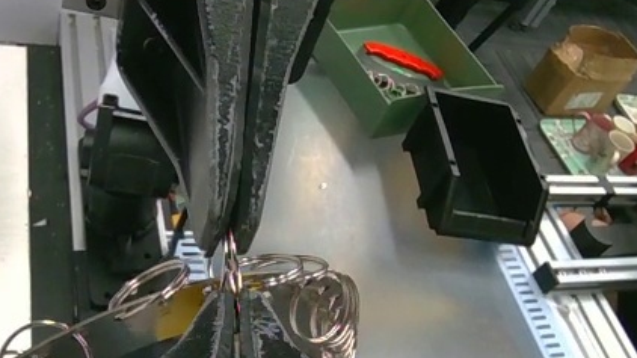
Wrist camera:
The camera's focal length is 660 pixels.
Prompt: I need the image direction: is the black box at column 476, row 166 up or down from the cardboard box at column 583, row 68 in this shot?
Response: Down

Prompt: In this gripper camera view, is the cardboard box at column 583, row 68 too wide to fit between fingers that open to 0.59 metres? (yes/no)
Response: No

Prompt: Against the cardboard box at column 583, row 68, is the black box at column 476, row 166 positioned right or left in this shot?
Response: Left

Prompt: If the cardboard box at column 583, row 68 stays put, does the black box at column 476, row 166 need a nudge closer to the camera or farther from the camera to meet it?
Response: Farther

